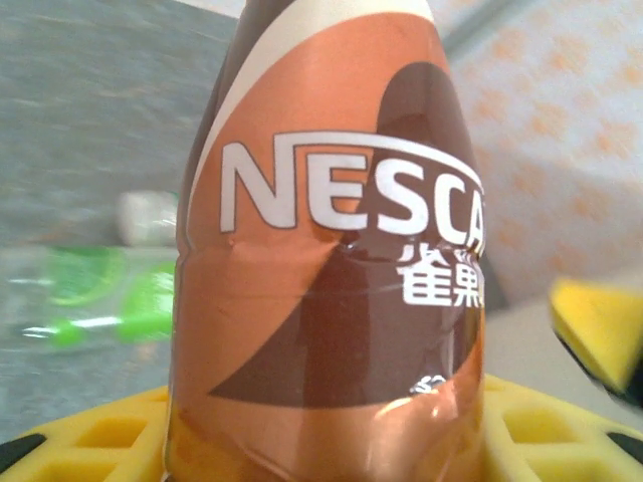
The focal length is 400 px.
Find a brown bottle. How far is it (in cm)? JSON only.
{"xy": [322, 251], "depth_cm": 4.7}
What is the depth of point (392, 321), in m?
0.045
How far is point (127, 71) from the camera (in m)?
0.349
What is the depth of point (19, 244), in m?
0.250
